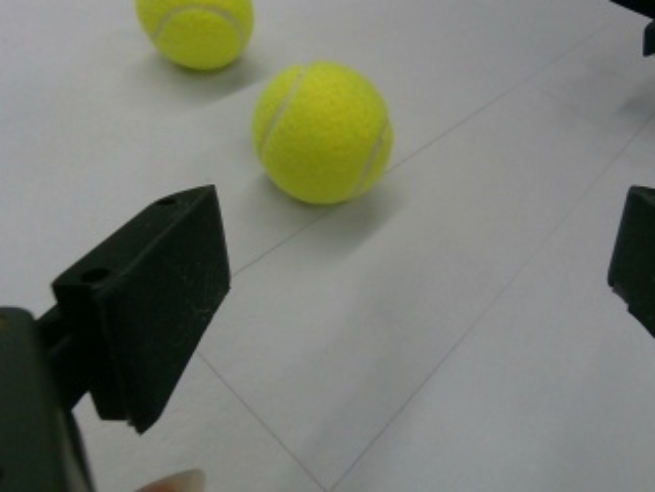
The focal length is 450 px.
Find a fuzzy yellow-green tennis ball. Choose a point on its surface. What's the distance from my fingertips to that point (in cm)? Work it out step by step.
Where the fingertips would meet: pixel (410, 226), depth ~ 10.8 cm
Fuzzy yellow-green tennis ball: pixel (322, 132), depth ~ 18.6 cm
Forward = object depth - fingertip depth = 18.6 - 10.8 = 7.8 cm
Right of the fingertips ~ -3.3 cm
Down from the fingertips ~ -4.3 cm
Straight-line distance = sqrt(forward**2 + right**2 + down**2) = sqrt(7.8**2 + (-3.3)**2 + (-4.3)**2) = 9.5 cm
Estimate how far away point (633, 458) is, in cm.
17.7
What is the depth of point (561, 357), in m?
0.201
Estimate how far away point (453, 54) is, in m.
0.357
